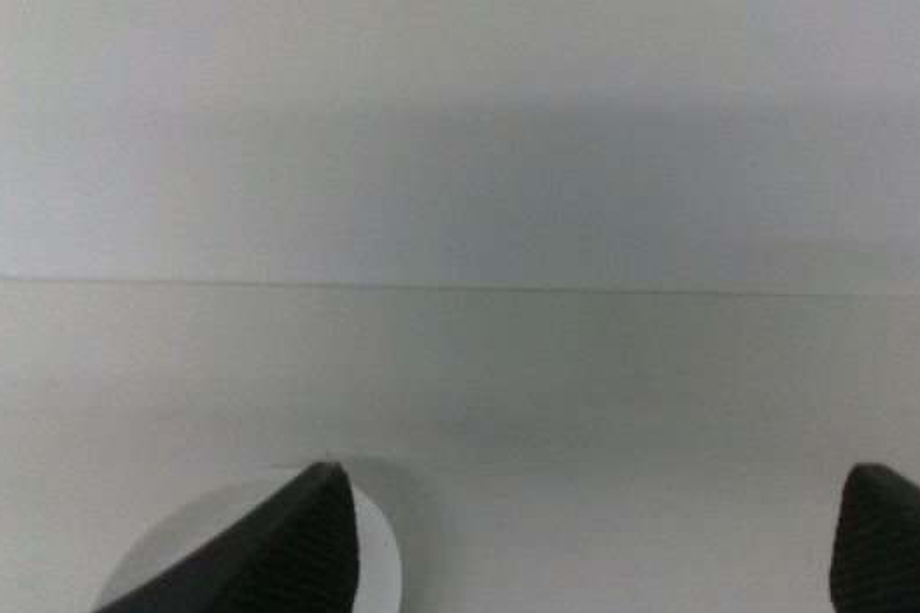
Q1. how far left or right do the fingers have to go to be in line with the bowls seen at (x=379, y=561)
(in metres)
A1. left: 0.114 metres

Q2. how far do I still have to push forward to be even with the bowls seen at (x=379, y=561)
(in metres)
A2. 0.318 metres

